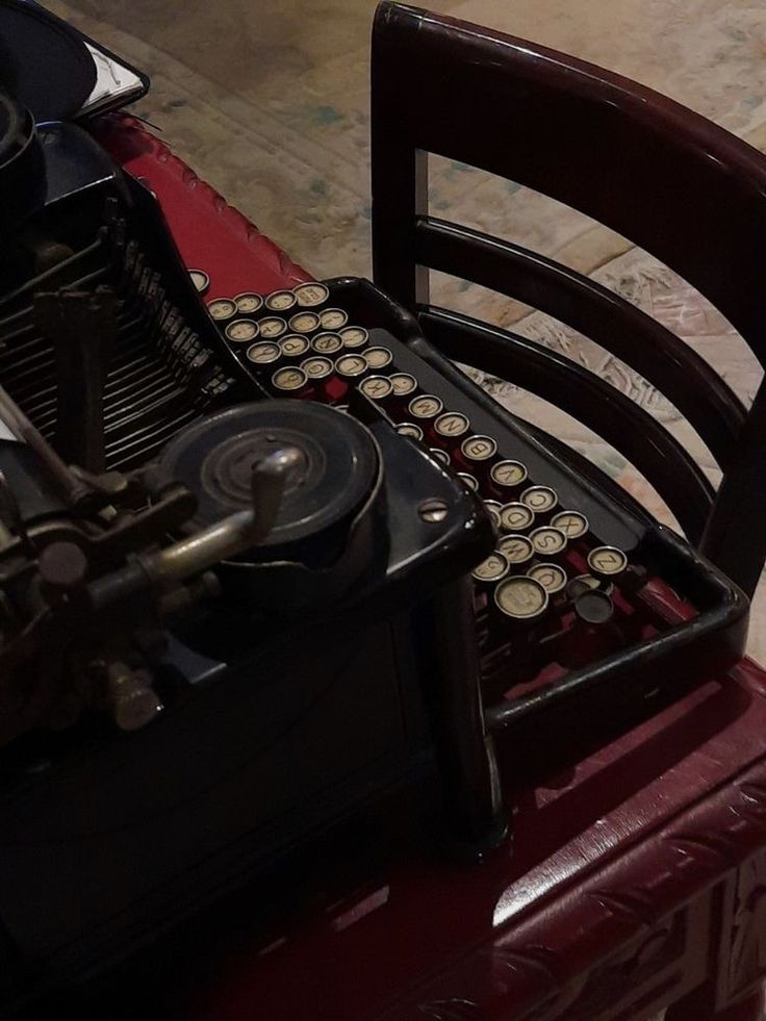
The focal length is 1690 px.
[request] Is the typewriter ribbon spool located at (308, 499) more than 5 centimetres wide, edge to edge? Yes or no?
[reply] yes
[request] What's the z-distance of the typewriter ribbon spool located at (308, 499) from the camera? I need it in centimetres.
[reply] Around 47.3 centimetres.
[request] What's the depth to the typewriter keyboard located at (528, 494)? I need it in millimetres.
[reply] 640 millimetres, roughly.
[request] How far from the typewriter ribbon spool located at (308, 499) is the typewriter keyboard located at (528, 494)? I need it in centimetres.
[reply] Looks like 18.4 centimetres.
